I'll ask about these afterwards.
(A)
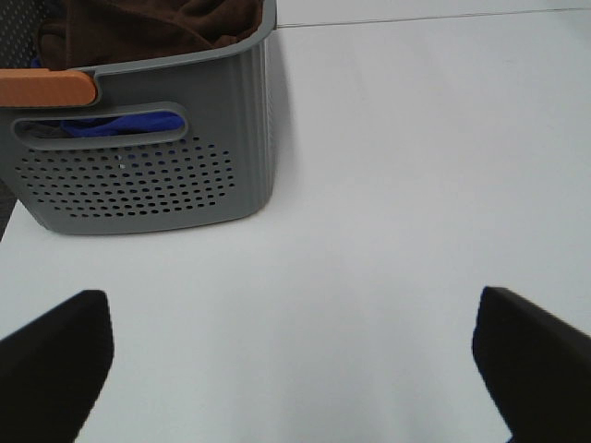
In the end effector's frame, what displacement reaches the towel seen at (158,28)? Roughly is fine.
Left by 13 centimetres, then up by 7 centimetres, then forward by 40 centimetres

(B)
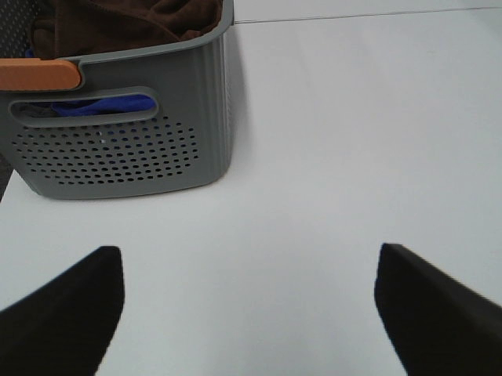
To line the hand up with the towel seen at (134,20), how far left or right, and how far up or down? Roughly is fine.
Left by 13 centimetres, then up by 8 centimetres

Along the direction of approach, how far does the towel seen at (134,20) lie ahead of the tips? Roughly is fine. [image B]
40 centimetres

